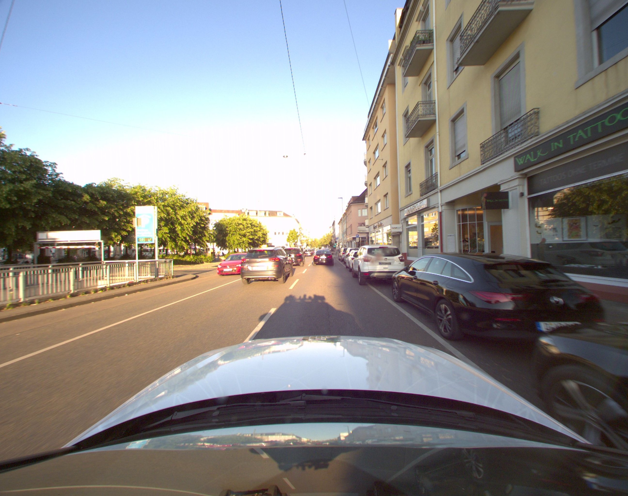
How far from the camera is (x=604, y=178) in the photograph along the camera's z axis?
5614mm

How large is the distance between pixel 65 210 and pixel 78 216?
81 centimetres

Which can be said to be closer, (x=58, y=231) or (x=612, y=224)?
(x=612, y=224)

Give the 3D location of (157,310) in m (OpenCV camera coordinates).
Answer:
(-4.29, 1.68, 6.25)

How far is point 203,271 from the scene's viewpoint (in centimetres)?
1940

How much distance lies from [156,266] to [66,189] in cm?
1031

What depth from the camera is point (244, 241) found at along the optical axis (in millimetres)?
34901

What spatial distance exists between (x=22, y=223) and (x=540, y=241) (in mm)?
24937

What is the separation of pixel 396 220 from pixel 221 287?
1702cm

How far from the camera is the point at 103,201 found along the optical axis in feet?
61.0

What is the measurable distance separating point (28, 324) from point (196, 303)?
3403 mm

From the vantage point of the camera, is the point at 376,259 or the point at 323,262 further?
the point at 323,262

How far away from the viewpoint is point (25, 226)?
1360cm

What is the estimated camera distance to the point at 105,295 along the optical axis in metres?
8.56

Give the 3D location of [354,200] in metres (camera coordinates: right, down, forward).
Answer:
(8.41, -10.62, 54.81)

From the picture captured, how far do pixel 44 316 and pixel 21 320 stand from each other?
0.39 meters

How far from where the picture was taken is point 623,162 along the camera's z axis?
5220 mm

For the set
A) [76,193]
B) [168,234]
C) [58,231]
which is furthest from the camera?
[168,234]

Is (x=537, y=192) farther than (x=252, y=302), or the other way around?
(x=537, y=192)

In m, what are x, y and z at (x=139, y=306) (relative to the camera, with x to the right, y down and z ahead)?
(-5.20, 1.72, 6.84)

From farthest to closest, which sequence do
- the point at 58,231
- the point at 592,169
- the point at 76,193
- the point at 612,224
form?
the point at 76,193, the point at 58,231, the point at 612,224, the point at 592,169

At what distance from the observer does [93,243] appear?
16.9 m

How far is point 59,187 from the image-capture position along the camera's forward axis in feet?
52.4
